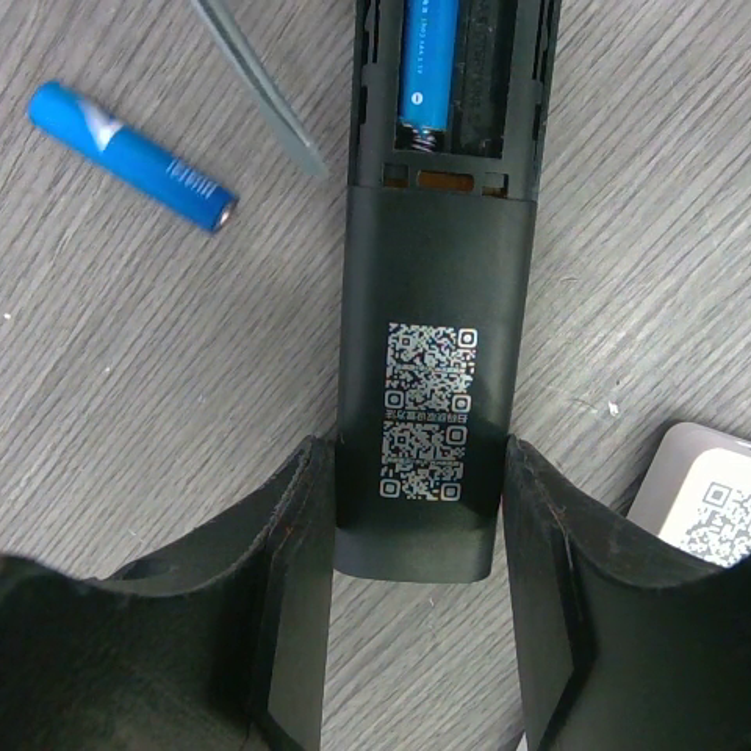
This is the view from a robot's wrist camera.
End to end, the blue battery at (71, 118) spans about 5 centimetres.
